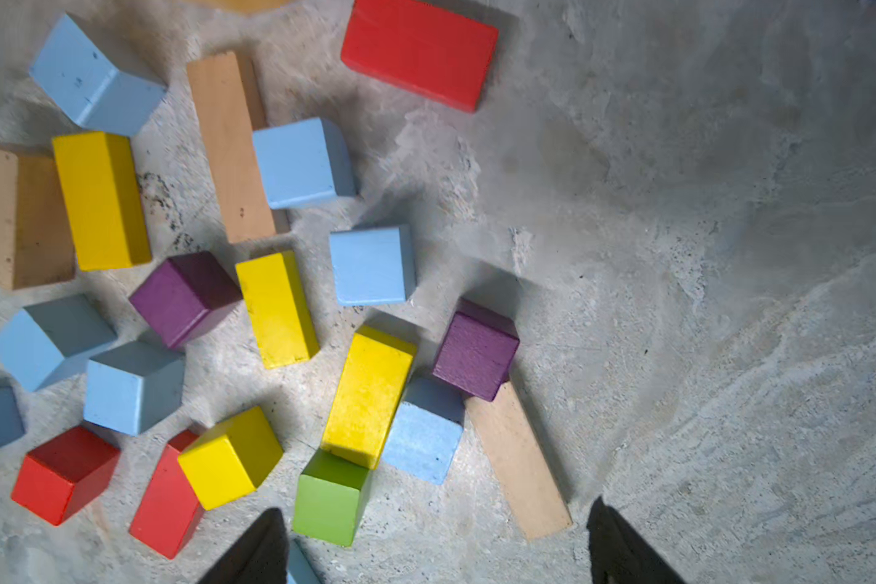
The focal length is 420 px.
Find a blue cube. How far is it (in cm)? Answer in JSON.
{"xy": [55, 333], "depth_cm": 19.7}
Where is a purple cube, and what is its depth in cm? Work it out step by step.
Pixel: (477, 348)
Endpoints: (444, 337), (510, 364)
Size in pixels = √((510 - 444)² + (364 - 337)²) = 71 px
Physical size ≈ 2.9 cm
Depth = focal length · physical size / size in pixels = 420 · 2.9 / 71 = 17.2 cm
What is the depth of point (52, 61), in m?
0.170
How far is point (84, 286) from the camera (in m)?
0.220
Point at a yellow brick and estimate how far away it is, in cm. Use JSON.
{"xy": [95, 166], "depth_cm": 19.2}
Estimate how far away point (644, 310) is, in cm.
19.1
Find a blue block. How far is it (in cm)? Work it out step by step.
Pixel: (92, 74)
Endpoints: (69, 117), (122, 42)
Size in pixels = √((122 - 69)² + (117 - 42)²) = 92 px
Physical size ≈ 3.8 cm
Depth = focal length · physical size / size in pixels = 420 · 3.8 / 92 = 17.3 cm
